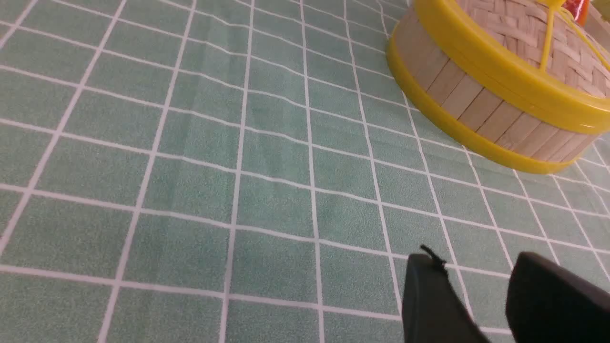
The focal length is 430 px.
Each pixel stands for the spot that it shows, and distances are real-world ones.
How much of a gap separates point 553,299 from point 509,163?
29.8 cm

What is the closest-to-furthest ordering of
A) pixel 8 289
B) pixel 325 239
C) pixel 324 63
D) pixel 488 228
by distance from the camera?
1. pixel 8 289
2. pixel 325 239
3. pixel 488 228
4. pixel 324 63

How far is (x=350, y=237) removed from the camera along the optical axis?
25.3cm

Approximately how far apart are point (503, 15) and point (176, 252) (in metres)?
0.320

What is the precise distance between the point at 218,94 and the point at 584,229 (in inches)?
12.14

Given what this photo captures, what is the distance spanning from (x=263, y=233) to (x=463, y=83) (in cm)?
21.2

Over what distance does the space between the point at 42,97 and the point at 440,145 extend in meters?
0.280

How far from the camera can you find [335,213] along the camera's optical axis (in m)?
0.261

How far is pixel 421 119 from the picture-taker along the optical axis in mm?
368

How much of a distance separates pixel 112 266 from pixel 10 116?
10.0 centimetres

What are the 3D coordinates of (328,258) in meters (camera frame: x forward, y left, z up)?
(0.237, -0.012, -0.045)

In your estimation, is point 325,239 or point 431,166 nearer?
point 325,239

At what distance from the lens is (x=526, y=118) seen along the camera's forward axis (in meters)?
0.334

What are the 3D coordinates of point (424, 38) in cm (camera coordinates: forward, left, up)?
(36.3, -9.8, 11.6)

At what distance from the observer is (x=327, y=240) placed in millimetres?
245

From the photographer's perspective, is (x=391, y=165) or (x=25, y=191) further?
(x=391, y=165)

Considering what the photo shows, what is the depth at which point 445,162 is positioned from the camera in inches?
13.40

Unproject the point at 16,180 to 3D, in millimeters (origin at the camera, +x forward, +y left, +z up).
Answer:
(199, 134, -2)

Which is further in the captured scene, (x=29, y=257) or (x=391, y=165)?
(x=391, y=165)

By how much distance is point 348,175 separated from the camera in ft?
0.943

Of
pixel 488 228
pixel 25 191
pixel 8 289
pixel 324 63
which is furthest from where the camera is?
pixel 324 63

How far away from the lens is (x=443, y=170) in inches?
13.05

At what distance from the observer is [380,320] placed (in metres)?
0.224
